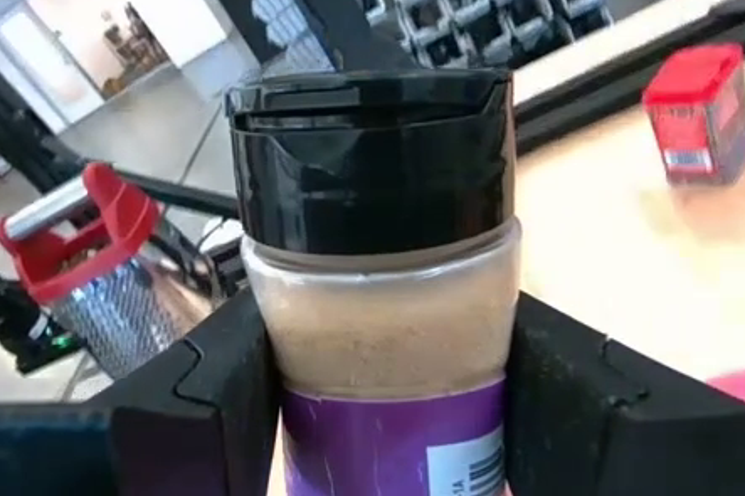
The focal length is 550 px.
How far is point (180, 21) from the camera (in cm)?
502.5
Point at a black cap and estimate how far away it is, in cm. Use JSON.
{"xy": [374, 152], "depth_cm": 6.6}
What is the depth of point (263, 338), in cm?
7.8
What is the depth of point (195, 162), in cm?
384.1
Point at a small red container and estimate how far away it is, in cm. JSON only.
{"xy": [695, 101], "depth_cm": 36.8}
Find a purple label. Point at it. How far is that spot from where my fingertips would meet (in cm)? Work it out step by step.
Where the fingertips would meet: at (371, 292), depth ≈ 10.9 cm
Purple label: at (374, 449), depth ≈ 7.5 cm
Ahead = object depth - fingertip depth = 7.5 - 10.9 = -3.4 cm
Right of the fingertips ≈ -0.3 cm
Down from the fingertips ≈ 1.6 cm
Total distance = √(ahead² + right² + down²) = √((-3.4)² + (-0.3)² + 1.6²) = 3.8 cm
